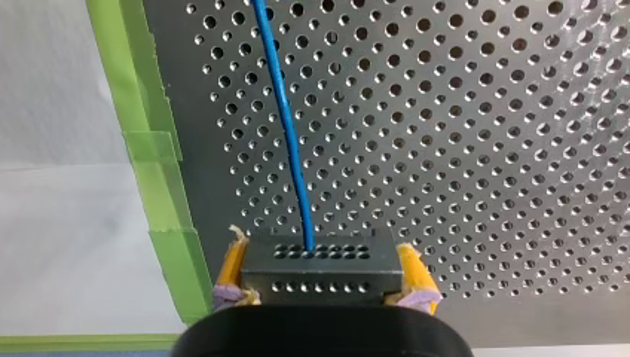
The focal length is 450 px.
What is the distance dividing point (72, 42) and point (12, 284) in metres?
0.278

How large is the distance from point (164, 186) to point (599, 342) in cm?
41.3

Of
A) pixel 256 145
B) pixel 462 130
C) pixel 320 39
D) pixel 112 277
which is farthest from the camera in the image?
pixel 112 277

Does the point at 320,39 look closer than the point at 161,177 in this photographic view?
Yes

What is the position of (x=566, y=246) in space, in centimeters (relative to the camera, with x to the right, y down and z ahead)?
(20.2, 4.4, 36.2)

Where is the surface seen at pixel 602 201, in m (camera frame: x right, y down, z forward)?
(0.216, 0.008, 0.340)

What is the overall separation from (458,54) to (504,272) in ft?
0.629

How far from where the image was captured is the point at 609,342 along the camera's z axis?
0.409 m

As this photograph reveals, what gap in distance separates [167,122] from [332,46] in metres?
0.138

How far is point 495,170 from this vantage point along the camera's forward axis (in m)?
0.340

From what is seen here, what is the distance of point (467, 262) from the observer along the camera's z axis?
380 millimetres

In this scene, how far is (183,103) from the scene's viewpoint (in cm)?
33.3

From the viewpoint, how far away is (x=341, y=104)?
0.322 meters

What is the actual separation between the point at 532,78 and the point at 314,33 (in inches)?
5.87

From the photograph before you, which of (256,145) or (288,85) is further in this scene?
(256,145)

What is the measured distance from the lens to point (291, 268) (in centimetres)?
11.4

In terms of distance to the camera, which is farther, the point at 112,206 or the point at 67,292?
the point at 67,292

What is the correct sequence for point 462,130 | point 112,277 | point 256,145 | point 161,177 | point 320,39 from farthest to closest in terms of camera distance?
point 112,277 → point 161,177 → point 256,145 → point 462,130 → point 320,39

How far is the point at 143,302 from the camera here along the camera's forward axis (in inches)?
17.49

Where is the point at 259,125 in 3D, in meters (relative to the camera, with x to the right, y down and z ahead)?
(-0.043, -0.049, 0.336)

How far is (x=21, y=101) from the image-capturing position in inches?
13.95

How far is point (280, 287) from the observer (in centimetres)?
11.7

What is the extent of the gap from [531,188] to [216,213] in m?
0.252
